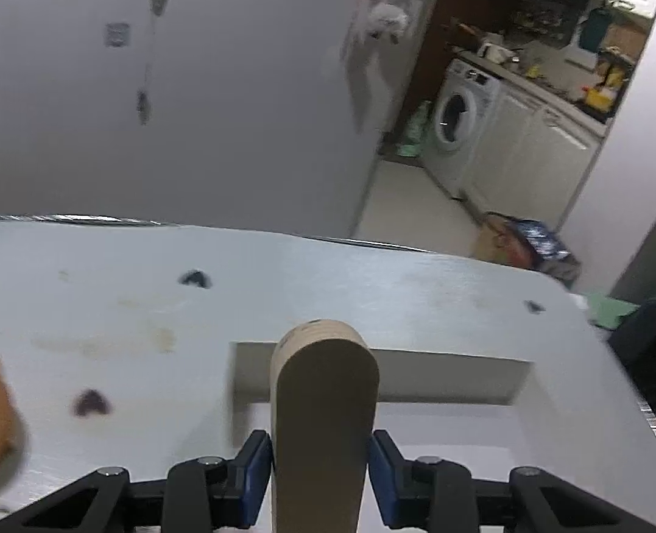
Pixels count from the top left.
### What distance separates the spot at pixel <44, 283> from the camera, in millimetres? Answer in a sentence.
In camera coordinates, the spot at pixel <44, 283> has a depth of 382 millimetres.

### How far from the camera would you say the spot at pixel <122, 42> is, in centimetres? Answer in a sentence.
The depth of the spot at pixel <122, 42> is 86.7 centimetres.

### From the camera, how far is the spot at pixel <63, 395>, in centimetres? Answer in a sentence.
Measured from the camera, the spot at pixel <63, 395> is 29.5 centimetres away.

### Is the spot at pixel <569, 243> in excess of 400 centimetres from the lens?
no

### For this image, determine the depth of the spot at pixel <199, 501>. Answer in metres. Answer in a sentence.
The estimated depth of the spot at pixel <199, 501> from the camera is 0.077 metres.

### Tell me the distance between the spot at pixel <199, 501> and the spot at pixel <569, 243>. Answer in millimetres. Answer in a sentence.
A straight line from the spot at pixel <199, 501> to the spot at pixel <569, 243> would be 2032 millimetres long.

